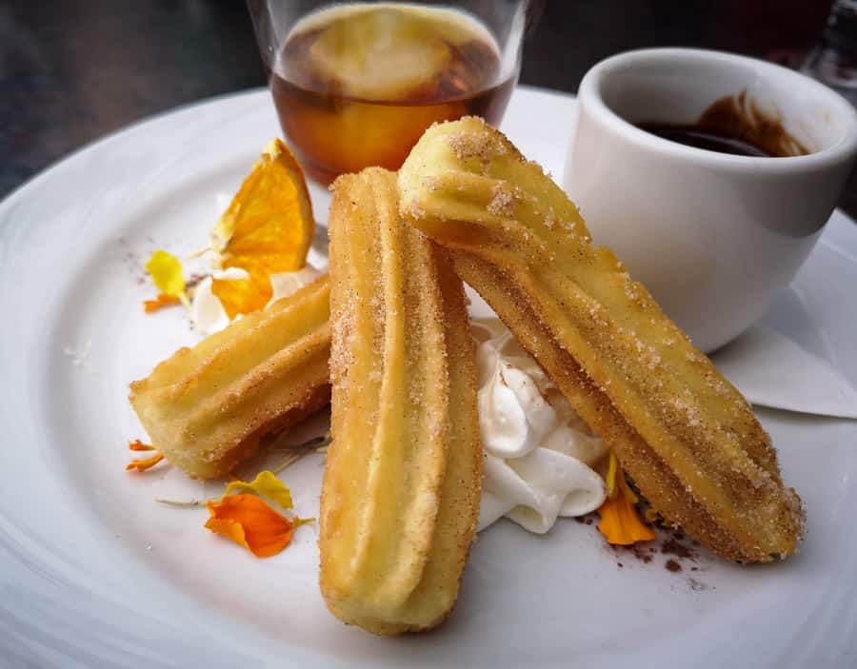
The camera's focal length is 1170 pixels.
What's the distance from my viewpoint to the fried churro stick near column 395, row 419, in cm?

About 24.5 centimetres

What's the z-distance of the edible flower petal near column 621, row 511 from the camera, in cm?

About 26.7 centimetres

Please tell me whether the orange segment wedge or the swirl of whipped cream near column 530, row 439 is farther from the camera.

The orange segment wedge

